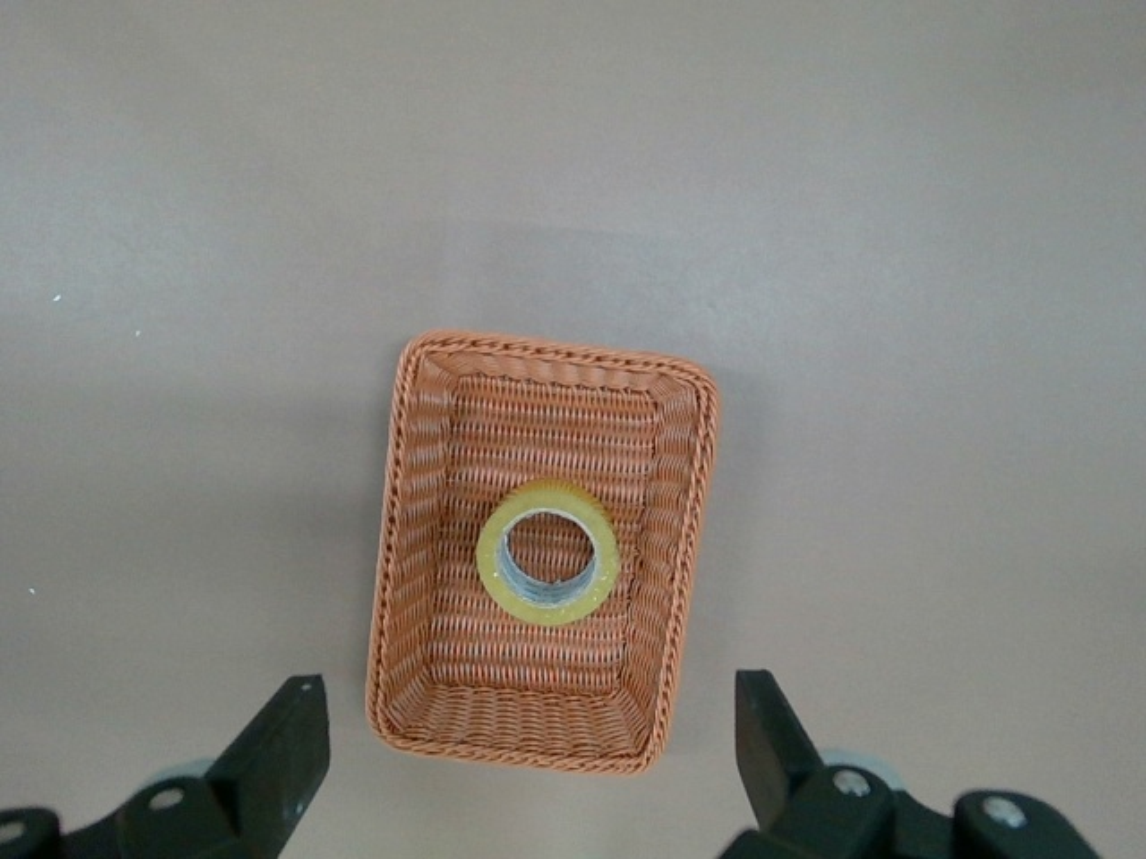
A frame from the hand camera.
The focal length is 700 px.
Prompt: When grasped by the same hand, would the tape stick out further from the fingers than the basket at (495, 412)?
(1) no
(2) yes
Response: (1)

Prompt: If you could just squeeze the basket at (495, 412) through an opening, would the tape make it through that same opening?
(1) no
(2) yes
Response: (2)

